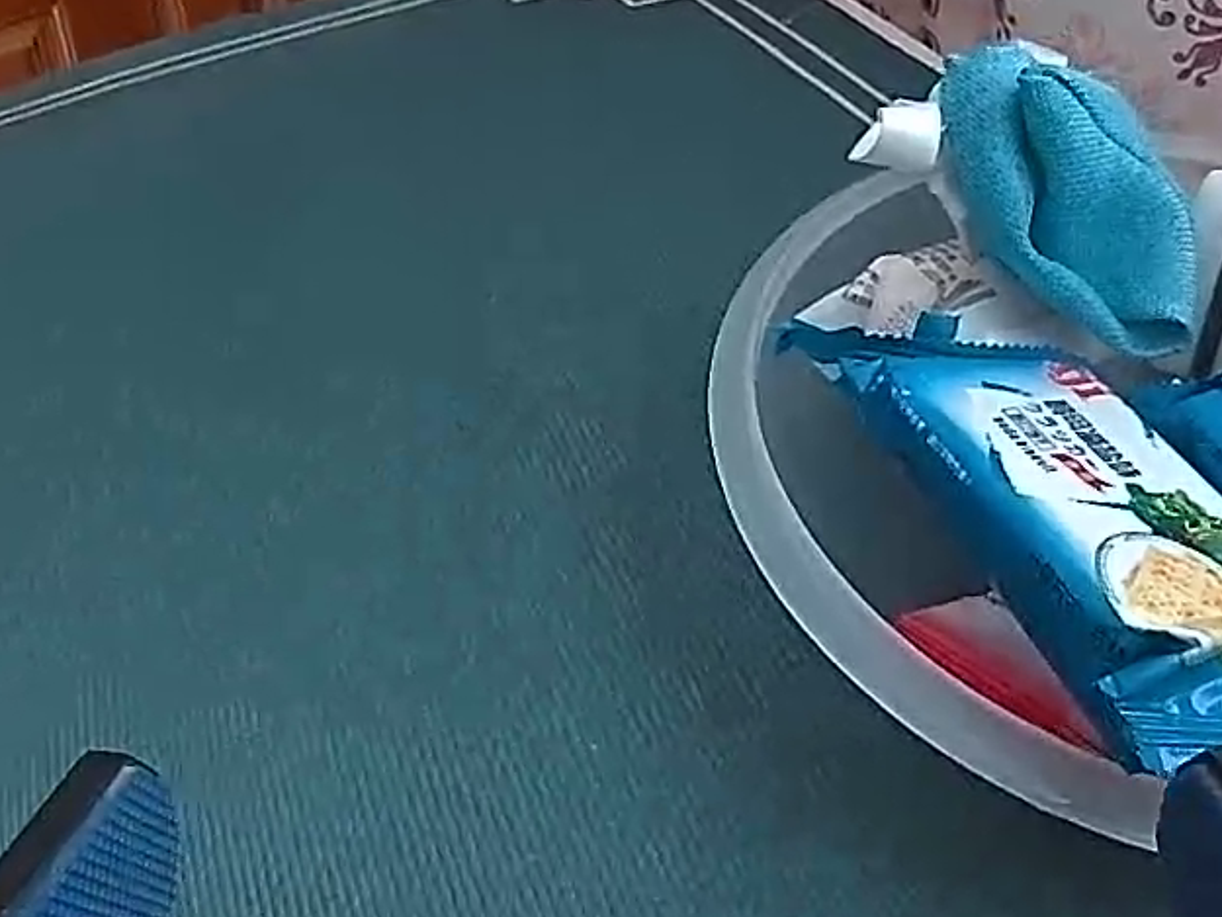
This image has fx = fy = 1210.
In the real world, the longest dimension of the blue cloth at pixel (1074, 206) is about 6.7 cm.
